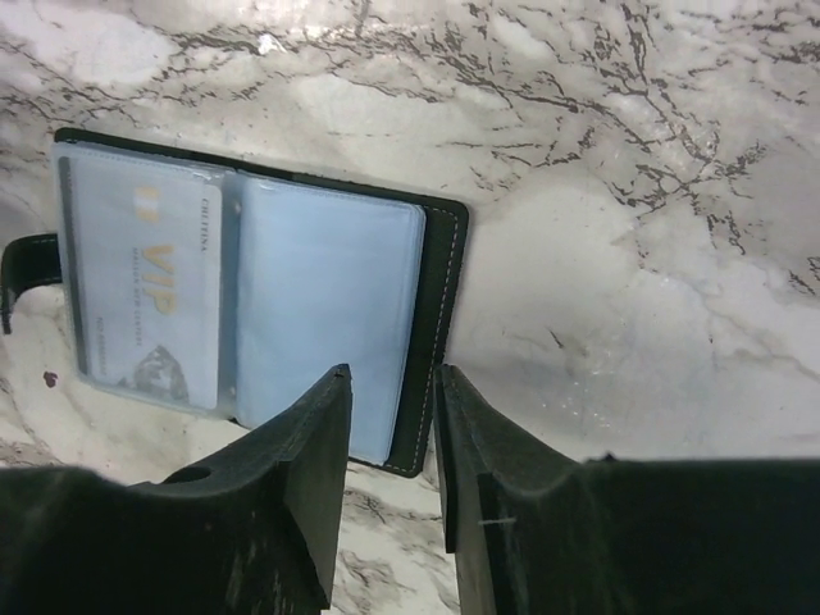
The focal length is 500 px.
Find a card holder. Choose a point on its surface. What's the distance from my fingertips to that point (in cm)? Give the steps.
Where the fingertips would meet: pixel (394, 377), depth ≈ 14.9 cm
Card holder: pixel (223, 276), depth ≈ 17.4 cm
Ahead = object depth − fingertip depth = 17.4 − 14.9 = 2.5 cm
Right of the fingertips ≈ -6.0 cm
Down from the fingertips ≈ -3.2 cm
Distance = √(ahead² + right² + down²) = √(2.5² + (-6.0)² + (-3.2)²) = 7.2 cm
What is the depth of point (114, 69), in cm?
17.7
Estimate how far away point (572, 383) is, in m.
0.17
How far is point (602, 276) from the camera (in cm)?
15.4
